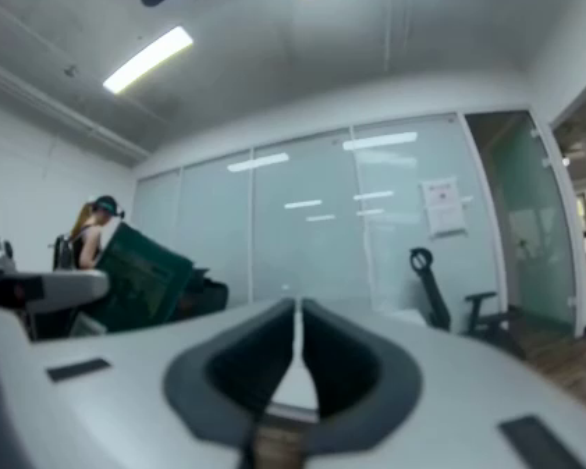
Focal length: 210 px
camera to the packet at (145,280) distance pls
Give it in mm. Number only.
182
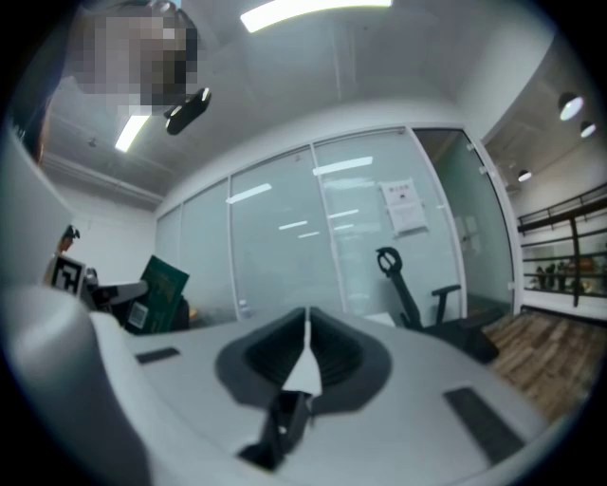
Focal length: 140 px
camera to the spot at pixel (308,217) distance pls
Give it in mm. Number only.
1285
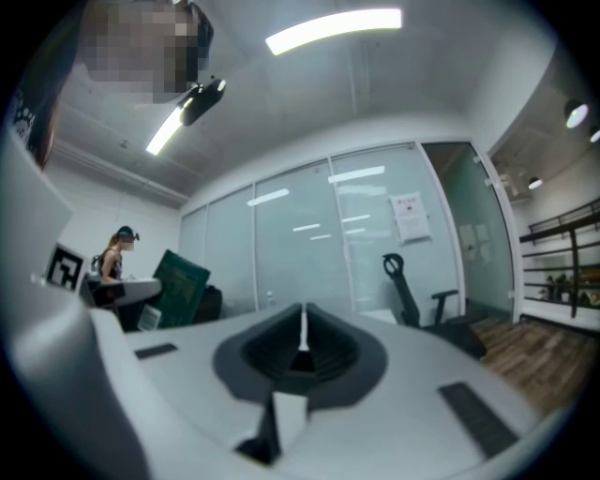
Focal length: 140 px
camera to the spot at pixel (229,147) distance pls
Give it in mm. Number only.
2406
